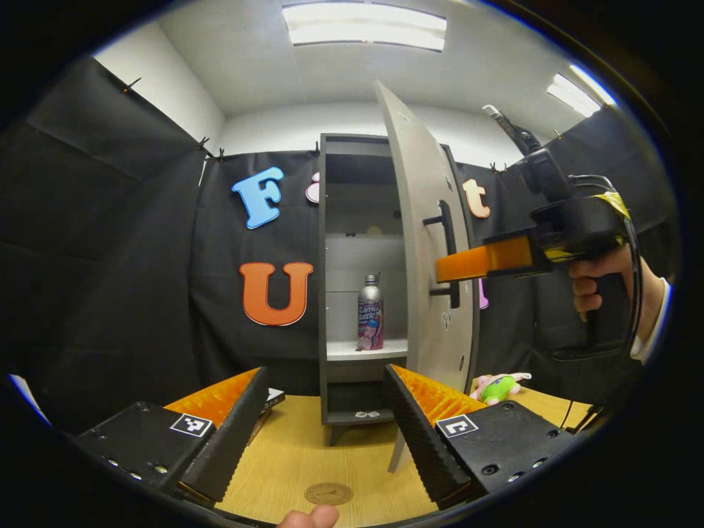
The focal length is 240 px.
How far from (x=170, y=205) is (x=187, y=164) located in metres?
0.280

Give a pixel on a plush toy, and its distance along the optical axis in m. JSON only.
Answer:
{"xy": [497, 386], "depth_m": 0.558}

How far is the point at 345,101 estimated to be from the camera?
1780 mm

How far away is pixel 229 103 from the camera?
1.528 m

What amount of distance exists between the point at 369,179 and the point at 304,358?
0.771 meters

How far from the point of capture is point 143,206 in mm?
592

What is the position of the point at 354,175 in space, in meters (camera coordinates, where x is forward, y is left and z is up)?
(0.703, -0.012, 0.321)

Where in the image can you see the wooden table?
(298, 459)

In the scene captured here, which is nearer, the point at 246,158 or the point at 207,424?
the point at 207,424

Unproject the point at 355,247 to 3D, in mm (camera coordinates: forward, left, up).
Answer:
(743, -11, 59)

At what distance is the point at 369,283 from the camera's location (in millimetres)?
540

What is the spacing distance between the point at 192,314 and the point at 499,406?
1048mm

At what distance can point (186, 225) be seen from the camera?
0.826 meters

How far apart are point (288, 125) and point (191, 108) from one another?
912mm

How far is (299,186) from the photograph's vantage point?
104.3cm

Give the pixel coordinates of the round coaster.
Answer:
[329,494]

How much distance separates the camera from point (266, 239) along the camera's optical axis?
942 mm

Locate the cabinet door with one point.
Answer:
(427,241)

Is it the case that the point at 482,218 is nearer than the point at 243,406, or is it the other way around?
the point at 243,406

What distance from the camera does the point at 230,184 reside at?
988 mm

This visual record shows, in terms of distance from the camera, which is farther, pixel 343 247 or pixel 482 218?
pixel 482 218

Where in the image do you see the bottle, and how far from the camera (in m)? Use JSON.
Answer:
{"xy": [370, 313], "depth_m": 0.508}
